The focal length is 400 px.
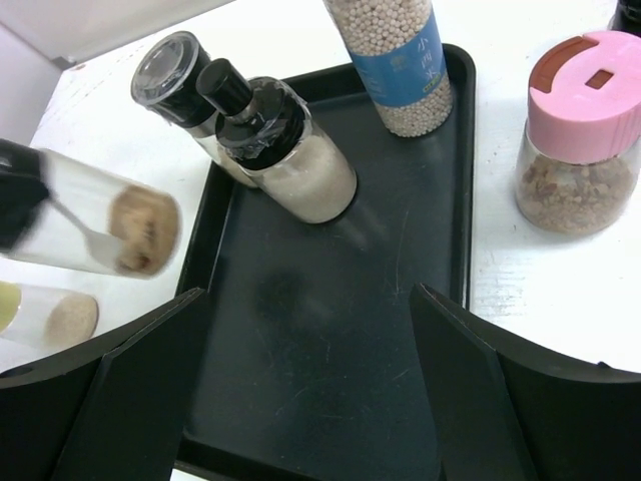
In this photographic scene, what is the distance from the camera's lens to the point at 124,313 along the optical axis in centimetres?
39.7

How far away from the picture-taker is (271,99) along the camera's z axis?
0.239m

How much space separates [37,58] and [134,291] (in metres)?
0.622

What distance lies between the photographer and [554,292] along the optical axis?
236mm

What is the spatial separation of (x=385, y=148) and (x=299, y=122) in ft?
0.340

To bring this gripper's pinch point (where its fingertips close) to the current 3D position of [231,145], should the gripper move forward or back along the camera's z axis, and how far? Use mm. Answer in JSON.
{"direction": "forward", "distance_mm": 94}

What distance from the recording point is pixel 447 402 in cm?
10.5

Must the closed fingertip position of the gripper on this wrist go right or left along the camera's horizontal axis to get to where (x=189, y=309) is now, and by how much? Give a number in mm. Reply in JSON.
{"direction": "left", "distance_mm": 37}

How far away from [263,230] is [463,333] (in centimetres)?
27.6

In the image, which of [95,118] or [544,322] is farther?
[95,118]

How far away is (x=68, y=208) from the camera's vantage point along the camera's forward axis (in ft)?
0.704

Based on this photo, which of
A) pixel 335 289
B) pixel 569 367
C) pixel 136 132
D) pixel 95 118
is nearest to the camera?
pixel 569 367

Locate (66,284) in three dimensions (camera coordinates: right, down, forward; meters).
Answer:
(-0.303, 0.048, 0.462)

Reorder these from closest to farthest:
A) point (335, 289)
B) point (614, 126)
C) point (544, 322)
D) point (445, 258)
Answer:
point (614, 126) → point (544, 322) → point (445, 258) → point (335, 289)

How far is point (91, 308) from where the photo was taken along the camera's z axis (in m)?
0.411

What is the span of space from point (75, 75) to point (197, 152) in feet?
1.381

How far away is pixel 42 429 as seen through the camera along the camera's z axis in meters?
0.061

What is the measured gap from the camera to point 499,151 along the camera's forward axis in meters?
0.282

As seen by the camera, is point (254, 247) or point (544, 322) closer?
point (544, 322)

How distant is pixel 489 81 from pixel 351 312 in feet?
0.687

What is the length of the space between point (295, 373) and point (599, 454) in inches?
9.99

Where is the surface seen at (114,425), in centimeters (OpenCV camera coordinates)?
(-4.3, 3.8, 8.1)

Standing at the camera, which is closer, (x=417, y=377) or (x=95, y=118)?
(x=417, y=377)

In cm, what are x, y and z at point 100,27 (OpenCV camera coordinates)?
(-36.8, -35.9, 64.6)

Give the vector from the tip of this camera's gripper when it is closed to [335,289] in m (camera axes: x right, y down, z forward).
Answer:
(0.015, 0.015, 0.152)

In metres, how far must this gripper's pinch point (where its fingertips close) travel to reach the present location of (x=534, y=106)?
0.129

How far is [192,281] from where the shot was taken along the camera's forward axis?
349 mm
